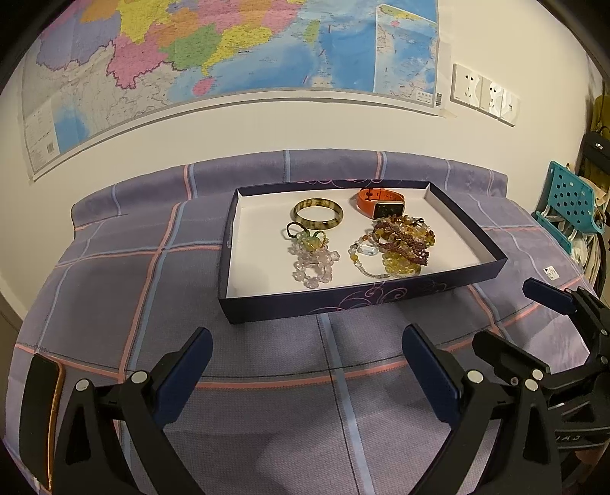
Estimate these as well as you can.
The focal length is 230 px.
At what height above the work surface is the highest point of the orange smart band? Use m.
Measured up from the work surface, the highest point of the orange smart band is at 0.024m.
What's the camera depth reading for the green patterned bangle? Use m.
From the lens, the green patterned bangle is about 0.265m away.
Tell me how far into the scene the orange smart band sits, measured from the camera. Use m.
The distance from the camera to the orange smart band comes out to 0.272m.
